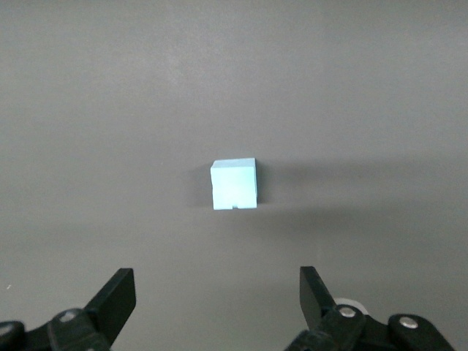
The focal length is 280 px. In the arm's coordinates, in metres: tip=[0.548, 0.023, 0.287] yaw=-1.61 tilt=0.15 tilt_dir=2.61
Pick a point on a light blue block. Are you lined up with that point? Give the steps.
Light blue block: at (232, 175)
Where the gripper would land: (240, 189)
Error right in the image ≈ -0.010 m
Error up in the image ≈ 0.018 m
Image right, in the arm's axes = (cos(yaw), sin(yaw)) = (cos(-1.61), sin(-1.61)) = (-0.039, -0.999)
Image up, in the arm's axes = (-sin(yaw), cos(yaw)) = (0.999, -0.039)
Move = error right × image right + error up × image up = -0.010 × (-0.039, -0.999) + 0.018 × (0.999, -0.039) = (0.018, 0.009) m
Goal = tip + move = (0.548, 0.023) + (0.018, 0.009) = (0.566, 0.032) m
Length of the move = √(0.018² + 0.009²) = 0.02012 m
Lined up (within 0.02 m)? 0.02012 ≥ 0.02, so no
